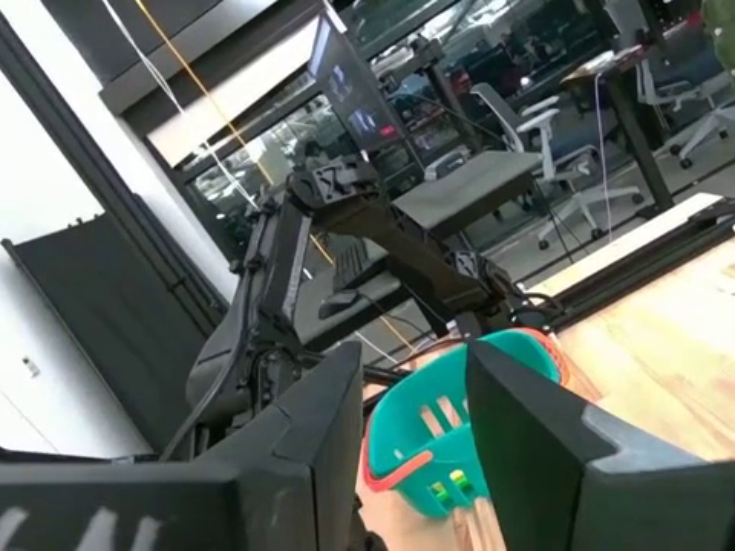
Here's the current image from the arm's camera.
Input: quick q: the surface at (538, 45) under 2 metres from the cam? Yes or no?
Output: no
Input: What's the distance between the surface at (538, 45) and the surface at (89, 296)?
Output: Best guess: 3389 millimetres.
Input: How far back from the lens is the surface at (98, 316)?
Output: Depth: 3014 millimetres.
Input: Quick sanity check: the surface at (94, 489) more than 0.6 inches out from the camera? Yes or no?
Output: yes
